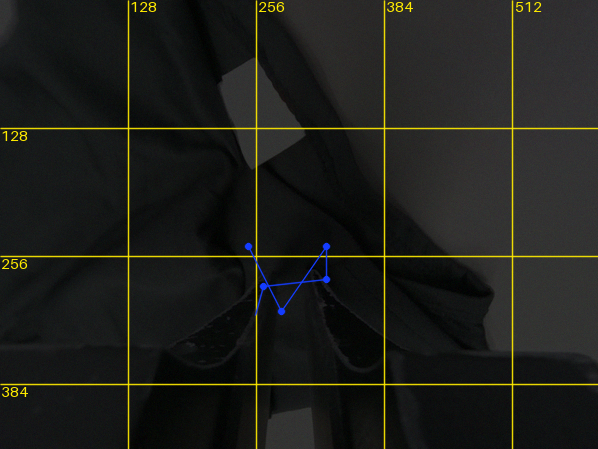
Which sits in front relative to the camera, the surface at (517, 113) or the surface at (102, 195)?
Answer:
surface at (517, 113)
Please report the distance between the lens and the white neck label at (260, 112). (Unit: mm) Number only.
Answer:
130
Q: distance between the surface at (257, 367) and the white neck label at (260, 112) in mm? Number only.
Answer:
89
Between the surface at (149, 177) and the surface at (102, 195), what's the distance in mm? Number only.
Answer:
31
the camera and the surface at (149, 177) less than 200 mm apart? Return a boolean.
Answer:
True
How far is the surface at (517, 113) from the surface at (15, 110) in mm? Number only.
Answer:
190
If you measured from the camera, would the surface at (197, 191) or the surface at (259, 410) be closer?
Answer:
surface at (259, 410)
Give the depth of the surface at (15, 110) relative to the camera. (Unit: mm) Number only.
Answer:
152
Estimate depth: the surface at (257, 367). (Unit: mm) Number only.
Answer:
74
